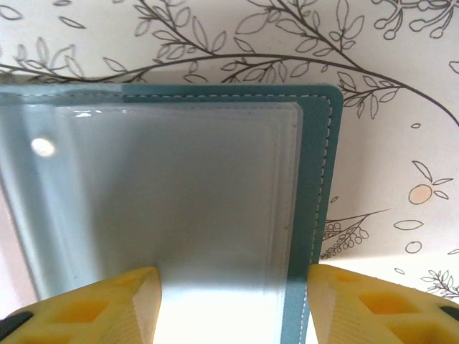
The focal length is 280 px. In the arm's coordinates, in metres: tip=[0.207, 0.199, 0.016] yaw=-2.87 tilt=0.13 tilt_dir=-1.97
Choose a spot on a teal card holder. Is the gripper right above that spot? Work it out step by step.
Teal card holder: at (201, 183)
Going straight down, the gripper lands at: (234, 271)
Offset right in the picture ~ -0.009 m
Offset up in the picture ~ 0.034 m
Picture right, in the arm's axes = (cos(yaw), sin(yaw)) = (cos(-2.87), sin(-2.87)) = (-0.963, -0.268)
Picture up, in the arm's axes = (-sin(yaw), cos(yaw)) = (0.268, -0.963)
Move = offset right * picture right + offset up * picture up = -0.009 * (-0.963, -0.268) + 0.034 * (0.268, -0.963) = (0.018, -0.030) m
New position = tip + move = (0.207, 0.199) + (0.018, -0.030) = (0.225, 0.169) m
Distance to move = sqrt(0.018**2 + (-0.030)**2) = 0.035 m
Lined up (within 0.02 m)? 0.035 >= 0.02, so no
